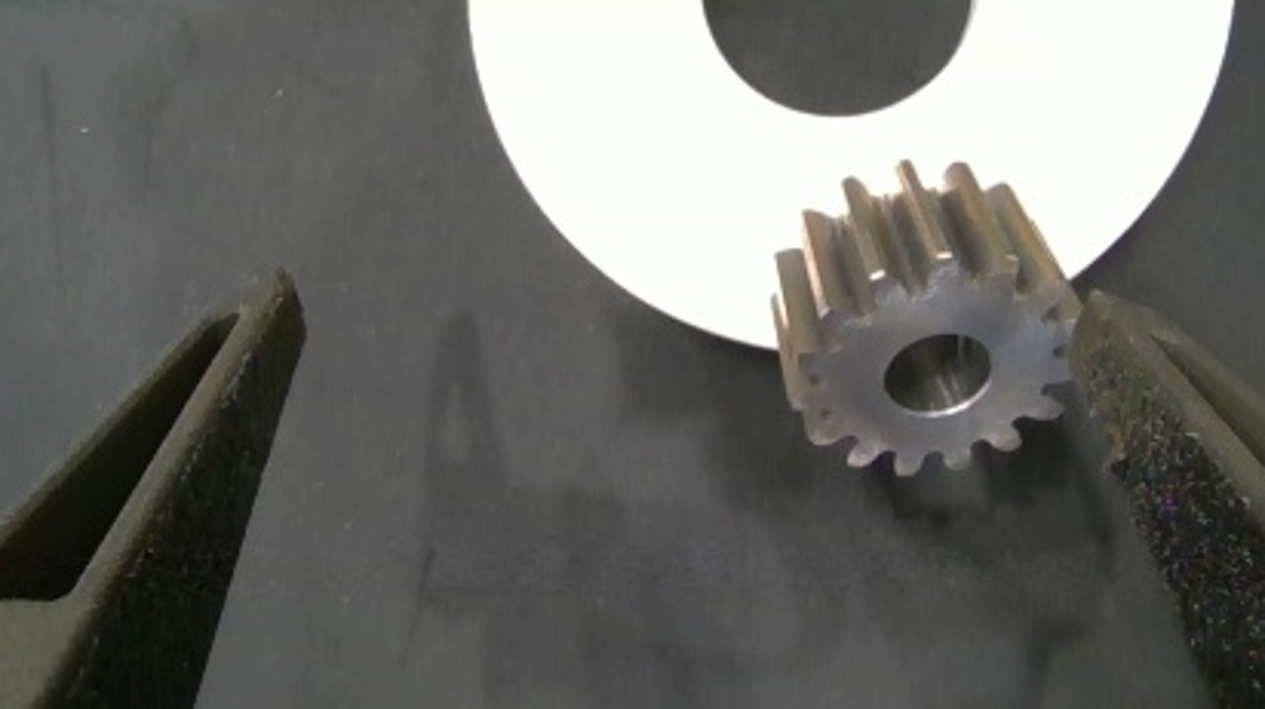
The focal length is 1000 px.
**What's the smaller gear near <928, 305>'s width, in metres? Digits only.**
0.040

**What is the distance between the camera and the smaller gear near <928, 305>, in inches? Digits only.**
5.4

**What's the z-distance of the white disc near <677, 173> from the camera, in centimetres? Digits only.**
18.7

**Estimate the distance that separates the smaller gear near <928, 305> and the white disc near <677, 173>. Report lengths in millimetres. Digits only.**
64

